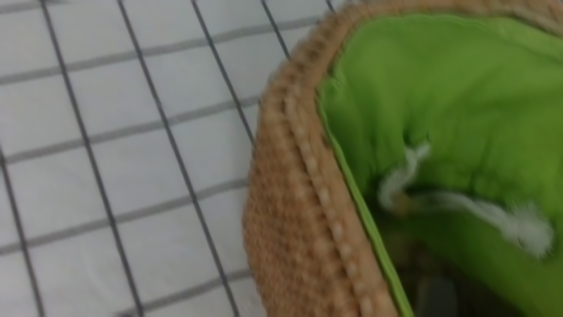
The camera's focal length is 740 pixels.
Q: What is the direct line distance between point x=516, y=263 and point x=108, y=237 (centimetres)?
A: About 20.2 cm.
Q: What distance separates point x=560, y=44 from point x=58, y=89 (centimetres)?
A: 26.8 cm
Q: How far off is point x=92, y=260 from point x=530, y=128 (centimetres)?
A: It's about 22.1 cm.
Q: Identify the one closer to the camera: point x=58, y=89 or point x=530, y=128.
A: Point x=530, y=128 is the nearer one.
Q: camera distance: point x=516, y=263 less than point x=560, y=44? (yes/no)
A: No
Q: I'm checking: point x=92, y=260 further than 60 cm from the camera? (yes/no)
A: No
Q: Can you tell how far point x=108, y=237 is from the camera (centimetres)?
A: About 38.0 cm.
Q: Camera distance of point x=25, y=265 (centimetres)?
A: 37.0 cm from the camera.
